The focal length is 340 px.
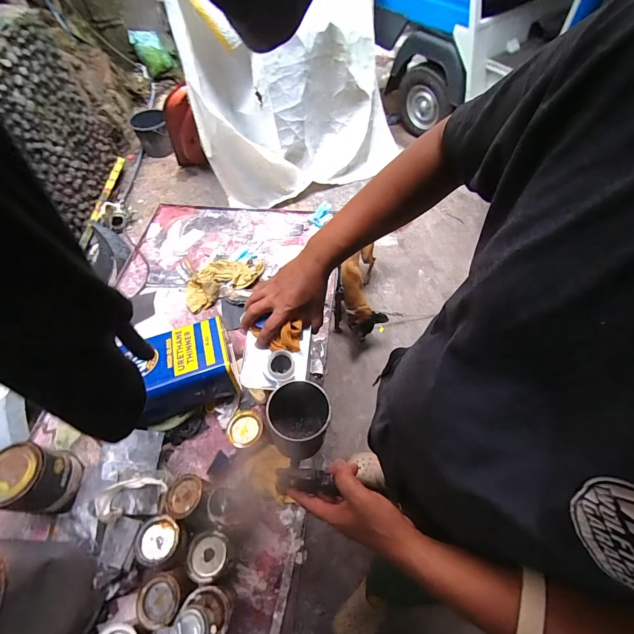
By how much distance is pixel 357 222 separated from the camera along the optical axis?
1.608 ft

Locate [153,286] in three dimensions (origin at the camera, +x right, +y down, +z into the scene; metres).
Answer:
(-0.472, -0.088, 0.986)

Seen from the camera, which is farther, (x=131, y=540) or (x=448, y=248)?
(x=448, y=248)

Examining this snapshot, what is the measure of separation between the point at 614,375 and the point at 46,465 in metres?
0.800

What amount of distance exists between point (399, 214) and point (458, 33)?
6.200ft

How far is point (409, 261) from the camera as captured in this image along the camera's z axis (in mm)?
1901

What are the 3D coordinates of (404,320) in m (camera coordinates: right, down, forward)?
(0.427, 0.018, 1.669)

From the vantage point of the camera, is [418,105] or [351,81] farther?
[418,105]

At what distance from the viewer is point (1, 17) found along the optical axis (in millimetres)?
1707

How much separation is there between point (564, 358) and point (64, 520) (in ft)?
2.756

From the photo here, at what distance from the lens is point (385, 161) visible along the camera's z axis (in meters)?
2.576

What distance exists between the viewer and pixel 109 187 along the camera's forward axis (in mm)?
2356

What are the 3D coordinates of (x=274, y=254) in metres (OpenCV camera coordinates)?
(-0.129, -0.189, 1.031)

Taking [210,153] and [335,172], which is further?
[335,172]

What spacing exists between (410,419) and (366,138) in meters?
2.338

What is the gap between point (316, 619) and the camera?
1.105 meters

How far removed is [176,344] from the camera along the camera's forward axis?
736mm

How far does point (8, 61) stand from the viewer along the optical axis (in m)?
1.659

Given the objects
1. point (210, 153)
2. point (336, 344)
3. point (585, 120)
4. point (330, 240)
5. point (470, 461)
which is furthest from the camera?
point (210, 153)

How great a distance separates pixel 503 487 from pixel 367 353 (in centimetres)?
130.0

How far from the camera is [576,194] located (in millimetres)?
234

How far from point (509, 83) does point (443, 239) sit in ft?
5.794

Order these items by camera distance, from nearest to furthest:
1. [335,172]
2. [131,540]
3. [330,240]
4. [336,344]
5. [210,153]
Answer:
[330,240], [131,540], [336,344], [210,153], [335,172]
